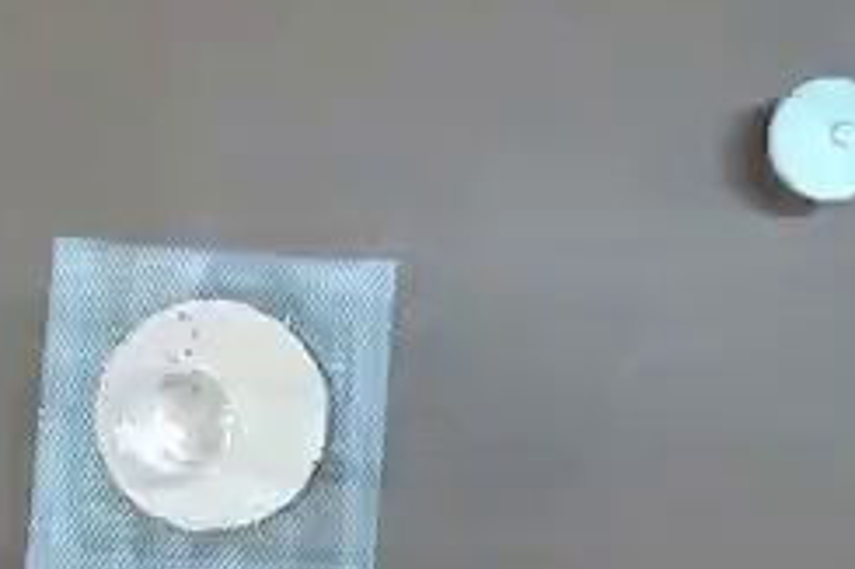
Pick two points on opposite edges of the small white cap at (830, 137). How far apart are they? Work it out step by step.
Real size ≈ 5.2 cm
Edges: (830, 78), (830, 200)
Size in the image = 200 − 78 = 122 px
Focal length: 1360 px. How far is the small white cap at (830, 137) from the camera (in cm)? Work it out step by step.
Depth = focal length × real size ÷ size in the image = 1360 × 5.2 ÷ 122 = 58.0 cm
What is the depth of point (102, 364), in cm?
48.9
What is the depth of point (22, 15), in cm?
60.7
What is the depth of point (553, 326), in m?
0.60
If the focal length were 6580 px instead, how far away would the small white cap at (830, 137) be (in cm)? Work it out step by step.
Depth = focal length × real size ÷ size in the image = 6580 × 5.2 ÷ 122 = 280.5 cm
